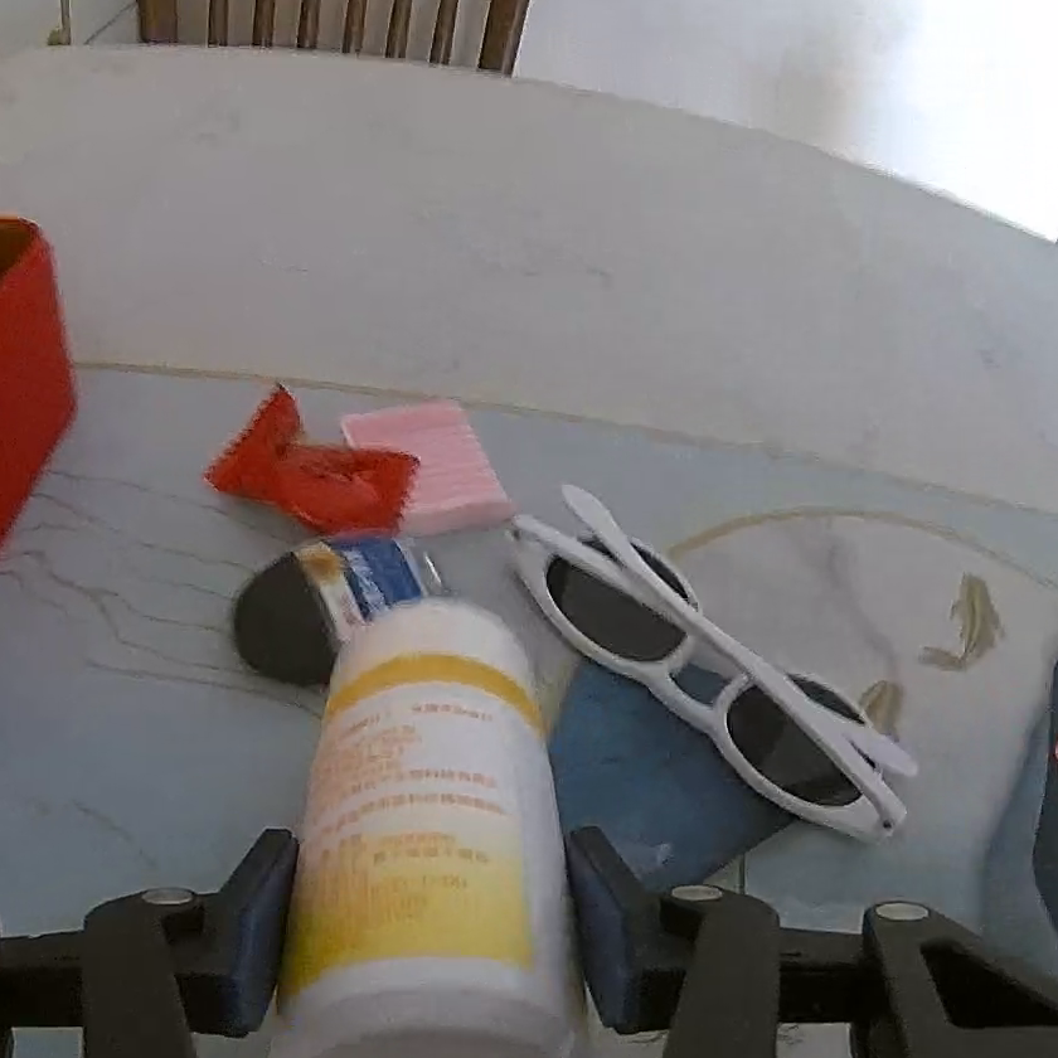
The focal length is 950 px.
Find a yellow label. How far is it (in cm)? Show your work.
Pixel: (421, 819)
Edge pixels: (305, 824), (519, 829)
Size in the image = √((519 - 305)² + (829 - 824)²) = 214 px
True size ≈ 3.0 cm
Distance = focal length · true size / size in the image = 950 · 3.0 / 214 = 13.3 cm
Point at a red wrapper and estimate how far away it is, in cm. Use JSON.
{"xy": [312, 466], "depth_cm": 24.5}
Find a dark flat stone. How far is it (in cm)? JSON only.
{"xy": [281, 620], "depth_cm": 22.4}
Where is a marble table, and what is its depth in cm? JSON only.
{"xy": [568, 262], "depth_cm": 35.7}
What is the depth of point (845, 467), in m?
0.303
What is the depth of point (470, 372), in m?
0.306
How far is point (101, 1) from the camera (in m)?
0.775
